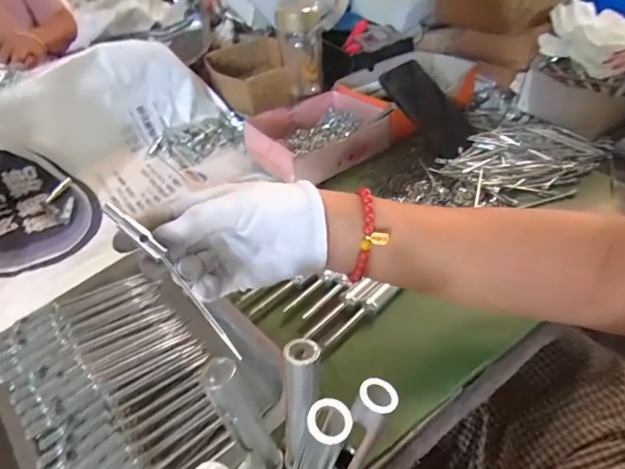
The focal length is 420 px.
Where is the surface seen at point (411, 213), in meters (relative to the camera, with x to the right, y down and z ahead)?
(0.074, -0.016, 0.314)

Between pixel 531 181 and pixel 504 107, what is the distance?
185 mm

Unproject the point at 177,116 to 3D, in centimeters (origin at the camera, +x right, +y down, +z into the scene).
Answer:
(-22.9, -20.1, 71.0)

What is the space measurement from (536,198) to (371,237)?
311mm

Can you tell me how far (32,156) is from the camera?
1.982 feet

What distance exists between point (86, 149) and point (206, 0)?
0.593 metres

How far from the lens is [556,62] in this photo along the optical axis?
24.36 inches

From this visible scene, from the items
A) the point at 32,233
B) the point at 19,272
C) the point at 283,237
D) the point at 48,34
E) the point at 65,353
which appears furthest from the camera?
the point at 48,34

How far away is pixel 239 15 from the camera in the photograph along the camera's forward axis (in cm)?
92.6

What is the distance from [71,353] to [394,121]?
46.9 cm

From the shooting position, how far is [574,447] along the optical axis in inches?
17.42

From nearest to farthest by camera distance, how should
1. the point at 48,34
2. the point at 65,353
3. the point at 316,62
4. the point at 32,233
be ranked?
the point at 65,353, the point at 32,233, the point at 316,62, the point at 48,34

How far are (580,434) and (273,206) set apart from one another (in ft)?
1.394

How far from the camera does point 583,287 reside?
30.0cm

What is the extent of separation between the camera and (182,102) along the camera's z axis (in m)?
0.704

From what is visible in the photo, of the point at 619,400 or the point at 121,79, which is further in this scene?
the point at 121,79

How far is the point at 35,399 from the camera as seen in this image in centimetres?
31.4

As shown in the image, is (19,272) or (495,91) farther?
(495,91)

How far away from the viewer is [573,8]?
595 millimetres

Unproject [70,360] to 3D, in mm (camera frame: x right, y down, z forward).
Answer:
(-195, 101, 336)

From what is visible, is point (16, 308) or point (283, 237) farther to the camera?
point (16, 308)

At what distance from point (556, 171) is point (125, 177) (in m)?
0.592

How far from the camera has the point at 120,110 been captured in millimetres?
662
